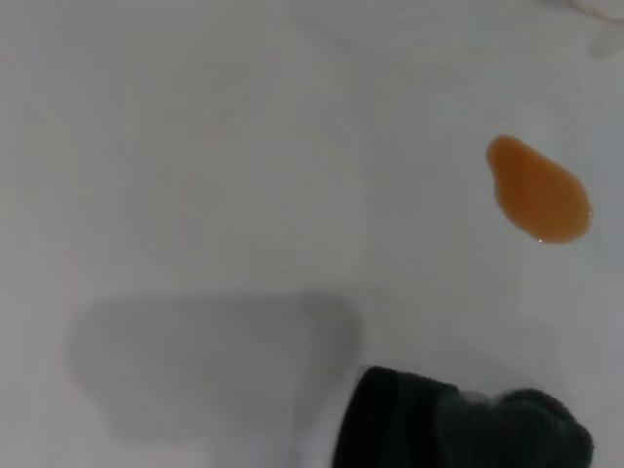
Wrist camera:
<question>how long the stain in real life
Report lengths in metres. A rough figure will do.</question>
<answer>0.05 metres</answer>
